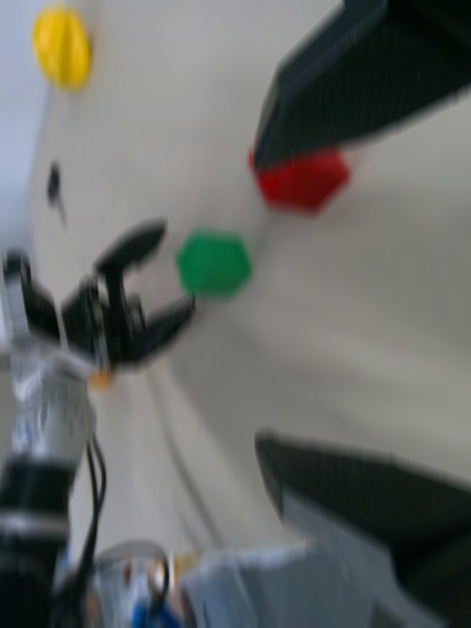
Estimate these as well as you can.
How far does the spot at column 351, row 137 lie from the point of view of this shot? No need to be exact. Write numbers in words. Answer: Nine centimetres
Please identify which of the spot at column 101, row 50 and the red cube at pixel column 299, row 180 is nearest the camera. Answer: The red cube at pixel column 299, row 180
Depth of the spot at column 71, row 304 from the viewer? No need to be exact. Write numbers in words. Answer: Thirty centimetres
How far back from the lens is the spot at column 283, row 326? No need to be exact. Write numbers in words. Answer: Twenty-four centimetres
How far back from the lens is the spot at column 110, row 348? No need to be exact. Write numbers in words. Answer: Twenty-nine centimetres
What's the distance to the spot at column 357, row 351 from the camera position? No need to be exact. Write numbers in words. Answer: Nineteen centimetres
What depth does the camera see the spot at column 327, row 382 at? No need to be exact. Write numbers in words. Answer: Twenty-one centimetres
